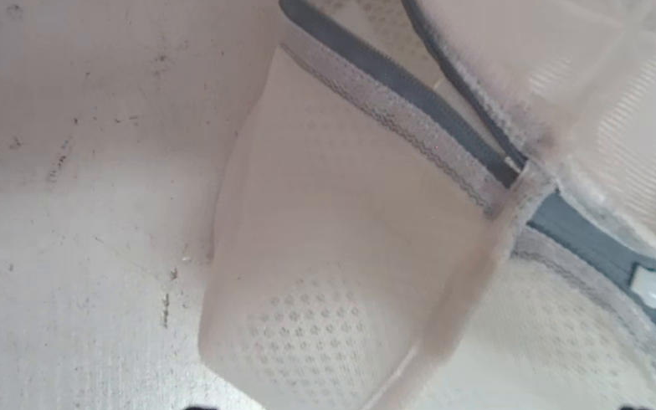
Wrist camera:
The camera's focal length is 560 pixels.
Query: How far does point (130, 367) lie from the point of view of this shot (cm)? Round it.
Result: 20 cm
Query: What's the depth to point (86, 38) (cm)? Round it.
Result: 18 cm
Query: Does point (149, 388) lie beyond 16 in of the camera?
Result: no
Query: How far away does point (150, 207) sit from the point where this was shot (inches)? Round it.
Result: 8 in
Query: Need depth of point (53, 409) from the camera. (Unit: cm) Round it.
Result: 20 cm
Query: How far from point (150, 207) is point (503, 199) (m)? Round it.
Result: 0.11 m
